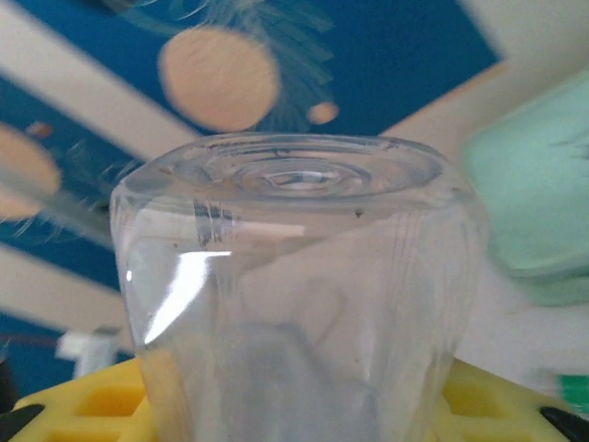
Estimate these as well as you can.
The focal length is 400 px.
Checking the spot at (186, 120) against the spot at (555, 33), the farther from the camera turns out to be the spot at (186, 120).
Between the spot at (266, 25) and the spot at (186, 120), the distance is 21.4 cm.
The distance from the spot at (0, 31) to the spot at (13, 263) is 43.3 cm.
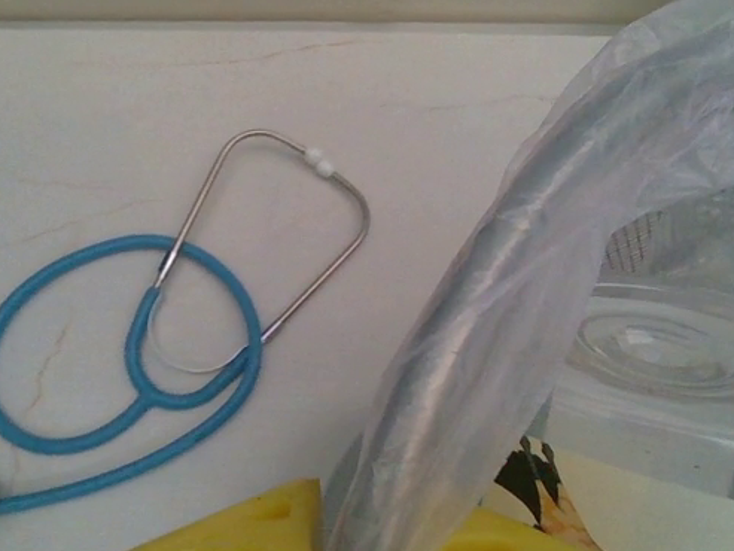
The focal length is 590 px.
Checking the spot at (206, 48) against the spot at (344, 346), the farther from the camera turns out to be the spot at (206, 48).
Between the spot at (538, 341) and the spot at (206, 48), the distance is 39.9 cm.
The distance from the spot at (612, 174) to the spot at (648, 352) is 16.5 cm.
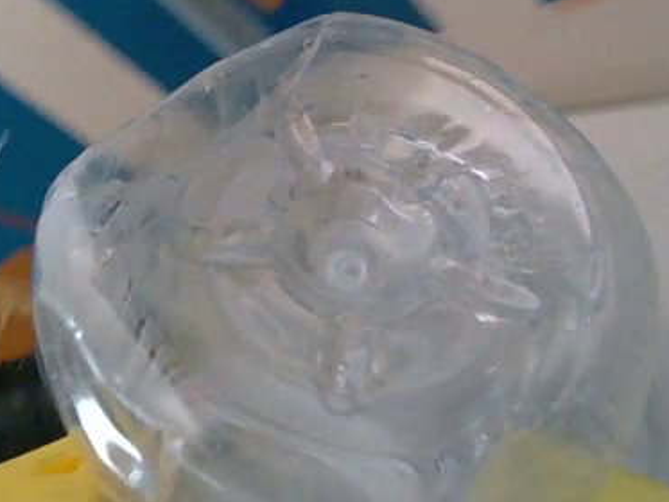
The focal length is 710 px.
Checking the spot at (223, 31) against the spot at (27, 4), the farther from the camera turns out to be the spot at (223, 31).
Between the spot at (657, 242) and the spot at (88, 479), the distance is 60.3 cm.
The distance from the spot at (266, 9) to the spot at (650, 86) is 45.1 cm.
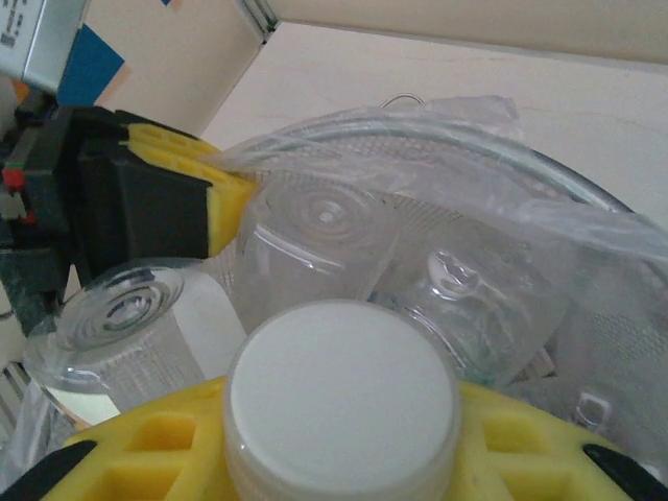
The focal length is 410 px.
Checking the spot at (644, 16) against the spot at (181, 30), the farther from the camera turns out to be the spot at (181, 30).
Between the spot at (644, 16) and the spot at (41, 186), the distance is 53.1 cm.
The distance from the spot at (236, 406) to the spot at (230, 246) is 13.6 cm.
